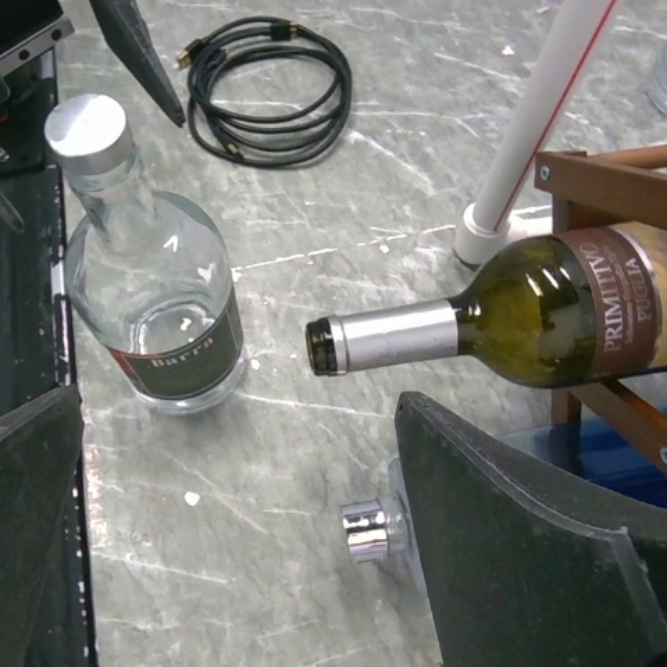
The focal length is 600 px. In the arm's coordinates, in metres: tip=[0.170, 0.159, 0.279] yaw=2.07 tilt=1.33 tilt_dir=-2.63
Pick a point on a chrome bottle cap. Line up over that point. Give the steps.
Chrome bottle cap: pixel (85, 131)
Spot straight below the gripper: (274, 543)
Gap right in the picture ≈ -0.064 m
Gap up in the picture ≈ 0.126 m
Picture right, in the arm's axes = (cos(yaw), sin(yaw)) = (cos(2.07), sin(2.07)) = (-0.479, 0.878)
Picture up, in the arm's axes = (-sin(yaw), cos(yaw)) = (-0.878, -0.479)
Move = gap right * picture right + gap up * picture up = -0.064 * (-0.479, 0.878) + 0.126 * (-0.878, -0.479) = (-0.080, -0.117) m
Target = tip + move = (0.170, 0.159) + (-0.080, -0.117) = (0.090, 0.042) m
Length of the move = sqrt((-0.080)^2 + (-0.117)^2) = 0.142 m
Lined up before moving (within 0.02 m)? 0.142 >= 0.02, so no
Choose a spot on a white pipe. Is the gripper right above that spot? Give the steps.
White pipe: pixel (535, 110)
Spot straight below the gripper: (274, 543)
Gap right in the picture ≈ 0.152 m
Gap up in the picture ≈ 0.204 m
Picture right, in the arm's axes = (cos(yaw), sin(yaw)) = (cos(2.07), sin(2.07)) = (-0.479, 0.878)
Picture up, in the arm's axes = (-sin(yaw), cos(yaw)) = (-0.878, -0.479)
Move = gap right * picture right + gap up * picture up = 0.152 * (-0.479, 0.878) + 0.204 * (-0.878, -0.479) = (-0.252, 0.036) m
Target = tip + move = (0.170, 0.159) + (-0.252, 0.036) = (-0.082, 0.195) m
Length of the move = sqrt((-0.252)^2 + 0.036^2) = 0.255 m
Lined up (within 0.02 m)? 0.255 >= 0.02, so no
